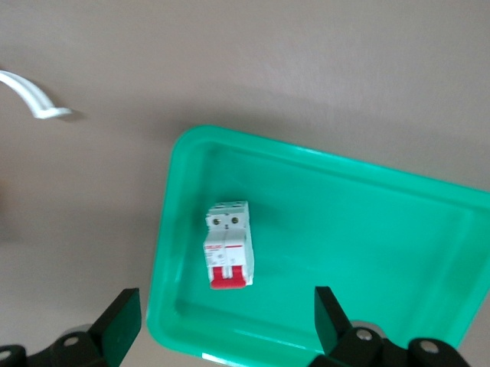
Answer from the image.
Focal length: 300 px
gripper-frame in-plane gripper move to the white curved clip: Left 0.197 m, then up 0.128 m
fingers-to-green tray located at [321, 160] vertical offset, tool frame: Up 0.069 m
remaining TCP advance to the circuit breaker: 0.095 m
the green tray left/right of gripper: Right
depth of the white curved clip: 0.284 m
